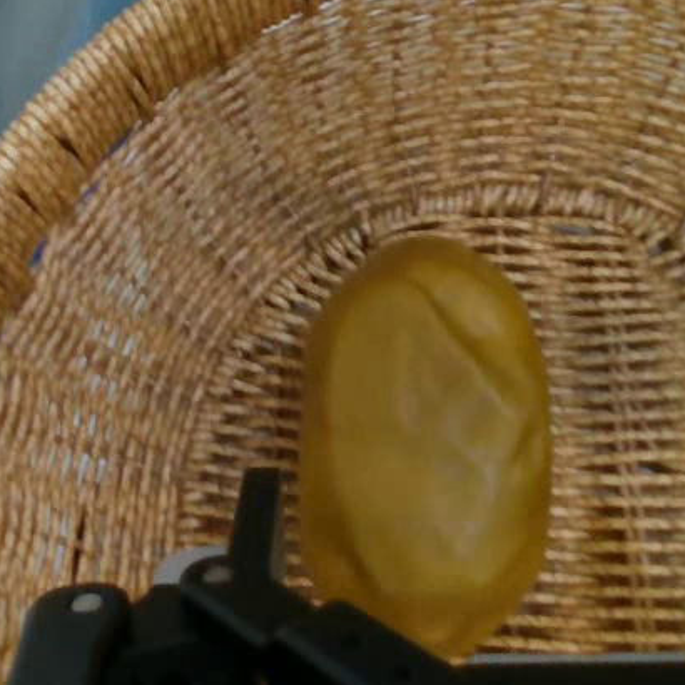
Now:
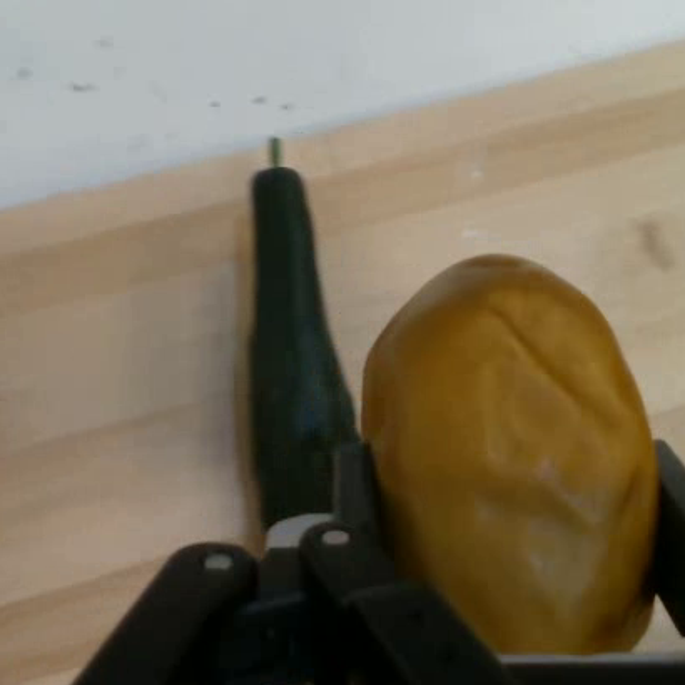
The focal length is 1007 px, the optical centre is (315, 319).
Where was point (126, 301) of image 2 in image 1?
out of view
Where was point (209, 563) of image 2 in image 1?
on the gripper
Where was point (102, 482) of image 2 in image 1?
out of view
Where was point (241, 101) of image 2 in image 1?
out of view
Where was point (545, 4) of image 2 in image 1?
out of view
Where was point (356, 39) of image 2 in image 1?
out of view
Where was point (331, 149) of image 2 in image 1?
out of view
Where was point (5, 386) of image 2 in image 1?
out of view
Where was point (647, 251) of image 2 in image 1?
out of view
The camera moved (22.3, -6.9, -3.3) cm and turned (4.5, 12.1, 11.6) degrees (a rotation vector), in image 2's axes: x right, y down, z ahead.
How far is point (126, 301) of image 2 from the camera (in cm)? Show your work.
Same point in image 1: out of view, so can't triangulate
Estimated depth: about 35.6 cm
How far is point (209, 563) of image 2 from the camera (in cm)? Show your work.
Same point in image 1: it moves with the camera, so can't triangulate
Estimated depth: about 13.3 cm
